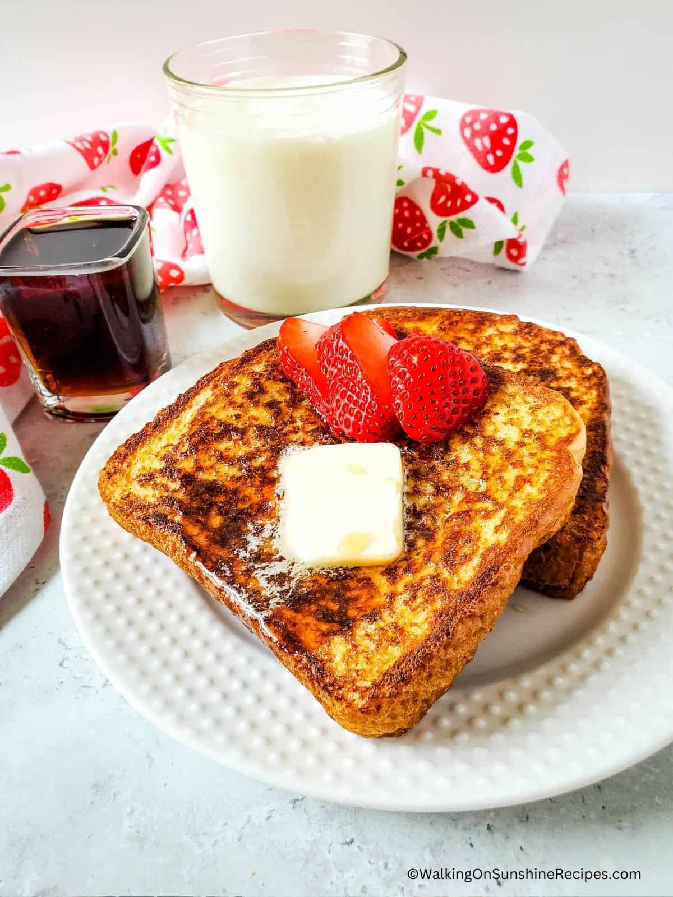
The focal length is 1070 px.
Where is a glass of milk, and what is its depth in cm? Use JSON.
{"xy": [290, 165], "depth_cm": 35.4}
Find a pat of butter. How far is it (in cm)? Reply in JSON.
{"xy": [343, 504], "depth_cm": 28.5}
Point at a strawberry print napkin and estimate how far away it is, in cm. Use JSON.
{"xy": [475, 182], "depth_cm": 43.5}
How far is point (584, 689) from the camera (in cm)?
26.7
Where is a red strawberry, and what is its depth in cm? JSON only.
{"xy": [359, 379], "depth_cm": 30.7}
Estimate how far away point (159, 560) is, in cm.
30.7
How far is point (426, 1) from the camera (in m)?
0.406
